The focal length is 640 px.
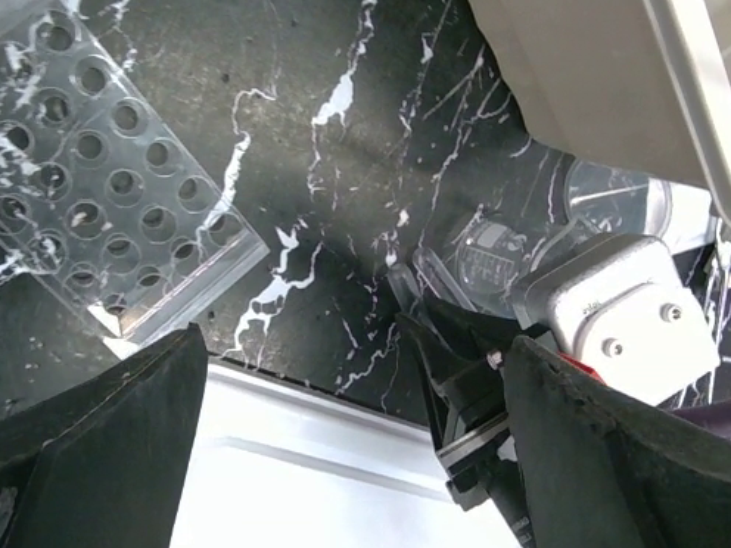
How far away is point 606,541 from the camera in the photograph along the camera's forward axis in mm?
89

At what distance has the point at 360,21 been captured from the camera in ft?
0.98

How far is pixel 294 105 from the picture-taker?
29.4 cm

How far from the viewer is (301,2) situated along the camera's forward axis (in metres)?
0.28

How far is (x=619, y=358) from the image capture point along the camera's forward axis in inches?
6.82

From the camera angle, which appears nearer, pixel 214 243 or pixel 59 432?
pixel 59 432

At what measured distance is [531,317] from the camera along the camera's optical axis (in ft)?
0.60

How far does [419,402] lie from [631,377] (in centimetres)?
19.7

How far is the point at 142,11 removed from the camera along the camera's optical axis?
0.26m

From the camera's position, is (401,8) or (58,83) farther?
(401,8)

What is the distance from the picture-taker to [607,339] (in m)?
0.17

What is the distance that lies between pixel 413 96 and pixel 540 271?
15.8 cm

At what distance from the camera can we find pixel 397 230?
0.33 m

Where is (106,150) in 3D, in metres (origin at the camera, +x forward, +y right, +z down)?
(0.262, -0.107, -0.051)

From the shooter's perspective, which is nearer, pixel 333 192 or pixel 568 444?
pixel 568 444

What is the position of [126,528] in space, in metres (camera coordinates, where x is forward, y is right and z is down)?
(0.102, -0.039, 0.041)

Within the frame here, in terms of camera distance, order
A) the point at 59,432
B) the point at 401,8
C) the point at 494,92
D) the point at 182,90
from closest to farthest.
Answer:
the point at 59,432 < the point at 182,90 < the point at 401,8 < the point at 494,92

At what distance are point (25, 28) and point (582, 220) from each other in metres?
0.30

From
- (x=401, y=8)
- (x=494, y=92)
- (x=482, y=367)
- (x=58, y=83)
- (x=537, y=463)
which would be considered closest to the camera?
(x=537, y=463)

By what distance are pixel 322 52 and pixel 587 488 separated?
0.805ft

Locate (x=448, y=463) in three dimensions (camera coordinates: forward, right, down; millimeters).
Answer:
(222, 29, 66)

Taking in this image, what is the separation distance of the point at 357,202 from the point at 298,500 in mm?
157

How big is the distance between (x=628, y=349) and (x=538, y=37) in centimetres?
15.8
